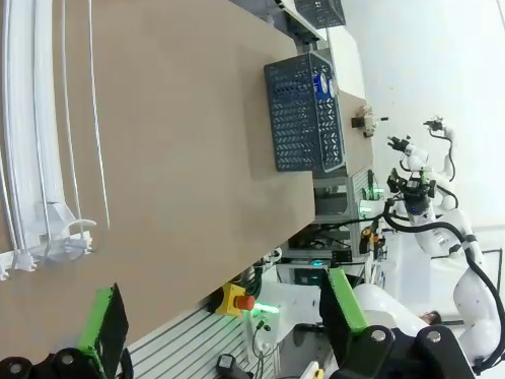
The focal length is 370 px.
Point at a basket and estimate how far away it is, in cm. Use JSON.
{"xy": [303, 107], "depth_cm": 85.8}
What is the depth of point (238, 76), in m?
0.784
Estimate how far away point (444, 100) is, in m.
3.437
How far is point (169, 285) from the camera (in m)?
0.553
